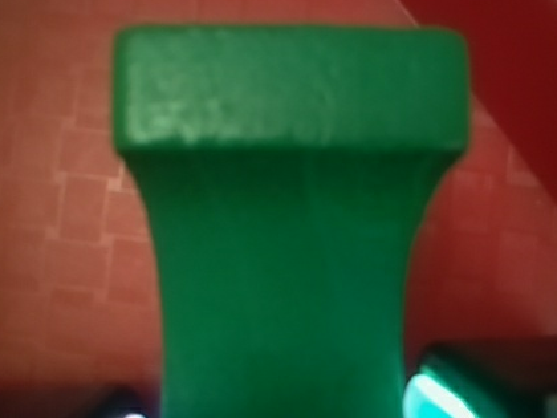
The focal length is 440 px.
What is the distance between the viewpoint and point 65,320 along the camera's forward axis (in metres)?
0.073

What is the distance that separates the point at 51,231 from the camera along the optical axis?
0.075m

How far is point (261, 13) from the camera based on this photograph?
0.082 meters

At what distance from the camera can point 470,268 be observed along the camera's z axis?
3.02 inches

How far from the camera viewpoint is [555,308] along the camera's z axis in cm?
7.6

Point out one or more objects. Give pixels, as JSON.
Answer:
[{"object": "green block", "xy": [288, 263]}]

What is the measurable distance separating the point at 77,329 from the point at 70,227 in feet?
0.058

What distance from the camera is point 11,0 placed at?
0.262 feet

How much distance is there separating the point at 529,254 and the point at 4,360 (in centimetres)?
9.5

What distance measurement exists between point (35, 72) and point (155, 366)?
57 mm

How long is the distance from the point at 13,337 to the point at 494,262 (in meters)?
0.086

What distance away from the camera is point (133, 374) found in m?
0.072

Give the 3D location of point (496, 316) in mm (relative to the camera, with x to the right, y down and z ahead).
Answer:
(39, 19, 76)

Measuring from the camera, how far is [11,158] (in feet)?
0.251

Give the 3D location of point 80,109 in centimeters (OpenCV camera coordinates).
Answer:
(-3.5, -1.8, 7.8)
